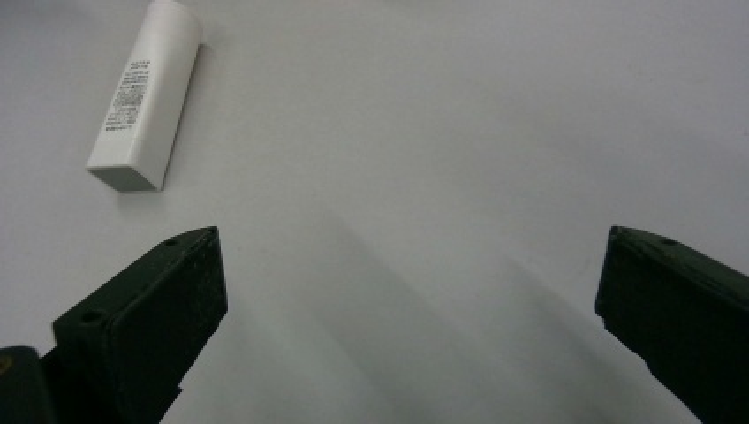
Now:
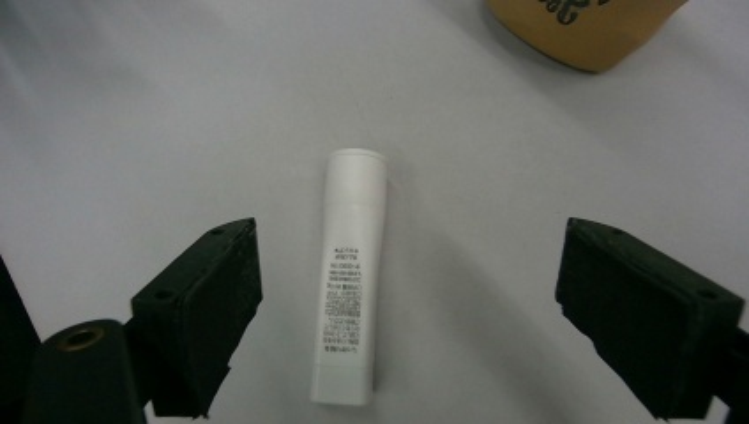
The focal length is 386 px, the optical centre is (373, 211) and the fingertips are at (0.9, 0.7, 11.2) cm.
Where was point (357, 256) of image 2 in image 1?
[148, 65]
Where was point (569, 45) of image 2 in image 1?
out of view
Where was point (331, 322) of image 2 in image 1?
[115, 111]
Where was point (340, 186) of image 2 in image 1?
[147, 24]
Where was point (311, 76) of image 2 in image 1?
out of view
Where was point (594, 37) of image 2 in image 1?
out of view
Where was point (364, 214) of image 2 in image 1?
[162, 40]
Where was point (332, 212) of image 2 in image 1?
[137, 43]
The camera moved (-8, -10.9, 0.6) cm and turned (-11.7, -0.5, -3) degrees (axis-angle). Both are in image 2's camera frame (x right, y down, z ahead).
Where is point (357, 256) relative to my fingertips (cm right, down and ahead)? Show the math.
Match in image 1: (148, 65)
Lens distortion: small
With the camera's turn undone = (148, 65) rotated by (11.7, 0.5, 3) degrees = (139, -46)
Disparity in y = -46 - 256 = -302 px
Pixels from centre = -46 - 211 = -257 px
Depth = (focal length * move down - pixels from centre * move ahead) / disparity = (386 * (-10.9) - (-257) * 0.6) / (-302) = (-4207.4 - (-154.2)) / (-302) = -4053.2 / (-302) = 13.4 cm
Right of the camera = (x - centre x) * depth / focal length = (357 - 373) * 13.4 / 386 = -0.6 cm
Down from the camera = (y - centre y) * depth / focal length = (256 - 211) * 13.4 / 386 = 1.6 cm
From the fingertips = (right, down, depth) - fingertips = (-0.6, 1.6, 13.4) - (0.9, 0.7, 11.2) = (-1.5, 0.9, 2.2) cm
Would the fingertips close on that exact spot? no
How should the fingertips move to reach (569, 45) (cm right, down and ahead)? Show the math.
Match in image 1: out of view, so can't triangulate
Estimated depth: about 15.5 cm
Right of the camera: about 8.0 cm
Down from the camera: about -6.8 cm
From the fingertips = (right, down, depth) - fingertips = (8.0, -6.8, 15.5) - (0.9, 0.7, 11.2) = (7.1, -7.5, 4.3) cm
Would the fingertips close on that exact spot? no
